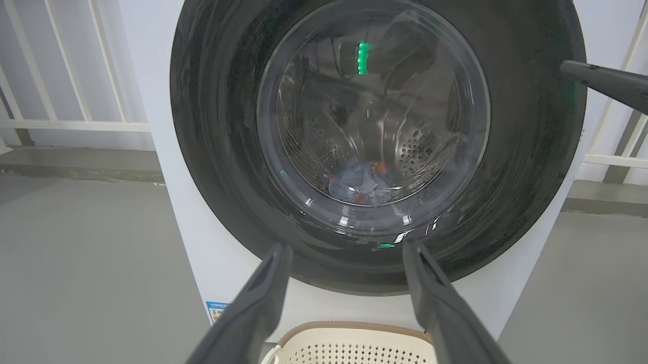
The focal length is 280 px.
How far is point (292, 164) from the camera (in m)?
0.403
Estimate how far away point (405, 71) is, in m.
0.339
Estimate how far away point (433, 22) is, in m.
0.296
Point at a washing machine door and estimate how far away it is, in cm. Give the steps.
Location: (220, 143)
Opposite edges: (180, 147), (575, 147)
Size in the image = 575 - 180 = 395 px
Actual size ≈ 45.2 cm
Depth = focal length * actual size / size in the image = 280 * 45.2 / 395 = 32.0 cm
